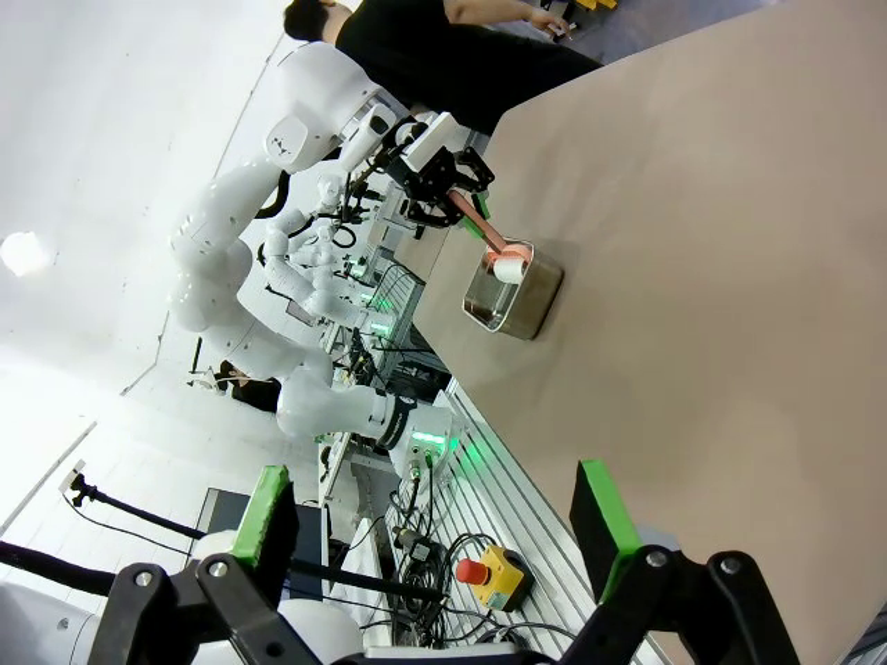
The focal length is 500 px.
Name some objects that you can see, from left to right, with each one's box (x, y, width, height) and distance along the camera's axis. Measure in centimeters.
- rectangular metal container: [463, 238, 101, 101], 62.0 cm
- white cylinder: [493, 258, 32, 26], 67.4 cm

